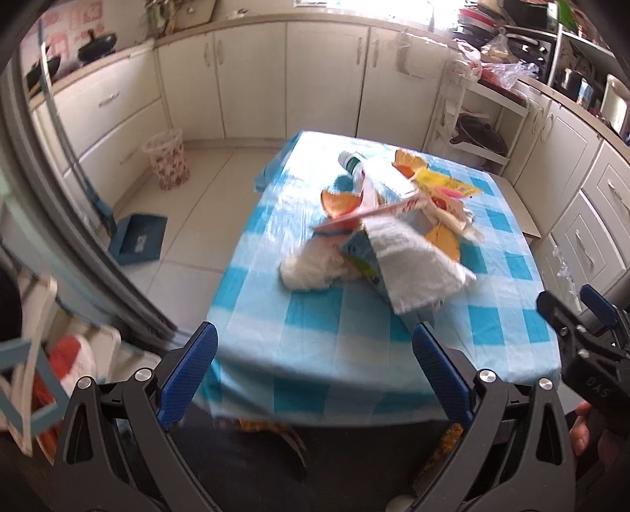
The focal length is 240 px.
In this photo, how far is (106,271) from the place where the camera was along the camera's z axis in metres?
0.347

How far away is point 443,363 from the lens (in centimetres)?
7.7

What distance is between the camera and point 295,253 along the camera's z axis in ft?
0.949

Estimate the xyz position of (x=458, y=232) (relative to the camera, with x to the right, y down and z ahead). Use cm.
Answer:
(19.4, -3.2, 28.4)

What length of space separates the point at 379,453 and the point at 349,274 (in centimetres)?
54.2

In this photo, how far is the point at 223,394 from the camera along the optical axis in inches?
8.19

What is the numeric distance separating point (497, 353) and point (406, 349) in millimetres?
130

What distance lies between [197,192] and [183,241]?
1.001 feet

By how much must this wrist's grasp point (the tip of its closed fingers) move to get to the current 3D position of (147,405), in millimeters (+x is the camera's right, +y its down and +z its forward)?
(-49, 10, -81)

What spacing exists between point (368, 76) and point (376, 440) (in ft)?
4.417

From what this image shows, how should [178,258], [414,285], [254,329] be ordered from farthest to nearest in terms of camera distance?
[178,258], [254,329], [414,285]

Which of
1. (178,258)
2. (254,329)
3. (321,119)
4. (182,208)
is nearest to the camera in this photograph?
(254,329)

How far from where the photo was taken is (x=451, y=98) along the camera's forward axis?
0.762m

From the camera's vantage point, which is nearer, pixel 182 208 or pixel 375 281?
pixel 375 281

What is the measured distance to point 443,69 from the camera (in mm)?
733

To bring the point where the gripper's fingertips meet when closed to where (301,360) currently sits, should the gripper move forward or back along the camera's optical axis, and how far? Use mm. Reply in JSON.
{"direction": "forward", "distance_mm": 85}

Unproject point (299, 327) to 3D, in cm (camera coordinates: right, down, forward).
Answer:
(-1.4, 7.1, 23.8)

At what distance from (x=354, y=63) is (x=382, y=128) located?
1.195ft

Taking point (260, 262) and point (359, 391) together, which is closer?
point (359, 391)

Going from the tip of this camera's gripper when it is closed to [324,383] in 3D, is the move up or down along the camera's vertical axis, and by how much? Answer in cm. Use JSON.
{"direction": "down", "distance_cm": 8.5}

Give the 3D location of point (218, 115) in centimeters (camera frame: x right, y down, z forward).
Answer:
(-51.9, -77.4, 109.3)

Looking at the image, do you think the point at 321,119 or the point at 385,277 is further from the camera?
the point at 321,119

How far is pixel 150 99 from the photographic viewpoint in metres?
0.885

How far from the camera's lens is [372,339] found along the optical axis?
0.234 metres

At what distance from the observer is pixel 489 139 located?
0.807m

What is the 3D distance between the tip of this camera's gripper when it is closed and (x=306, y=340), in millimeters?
110

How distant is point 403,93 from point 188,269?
3.882 ft
